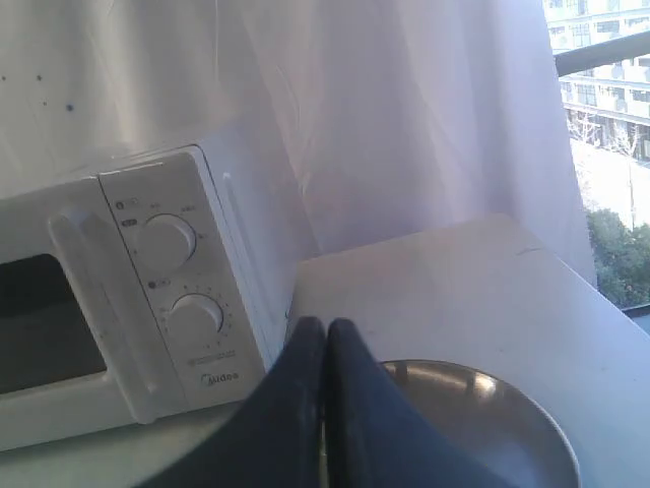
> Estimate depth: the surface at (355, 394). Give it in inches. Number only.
3
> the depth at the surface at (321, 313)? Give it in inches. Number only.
23
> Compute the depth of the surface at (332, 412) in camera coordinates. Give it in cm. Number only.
9
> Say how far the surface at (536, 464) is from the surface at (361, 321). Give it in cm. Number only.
25
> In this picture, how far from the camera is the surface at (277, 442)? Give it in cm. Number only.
7
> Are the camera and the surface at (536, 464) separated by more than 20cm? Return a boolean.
True
